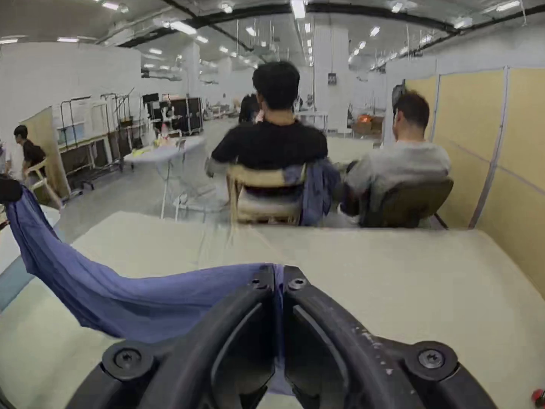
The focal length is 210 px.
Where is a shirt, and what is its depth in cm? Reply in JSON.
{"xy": [259, 146], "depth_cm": 92.7}
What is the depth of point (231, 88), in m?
6.964
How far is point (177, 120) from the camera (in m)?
5.700
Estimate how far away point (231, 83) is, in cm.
690.7
